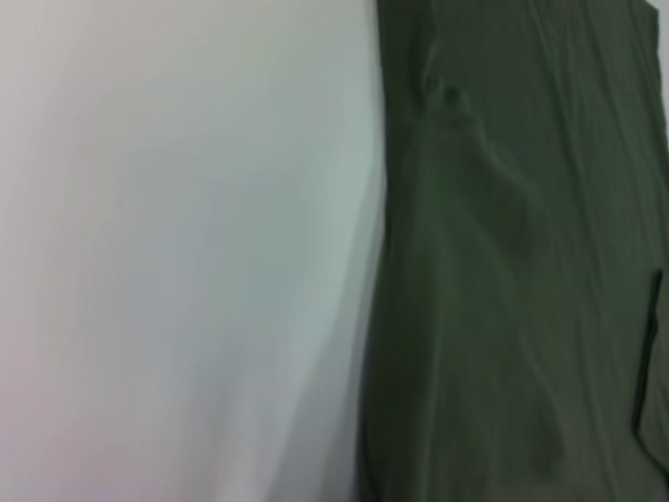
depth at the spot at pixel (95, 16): 19.2 cm
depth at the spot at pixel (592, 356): 41.0 cm
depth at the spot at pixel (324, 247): 24.6 cm
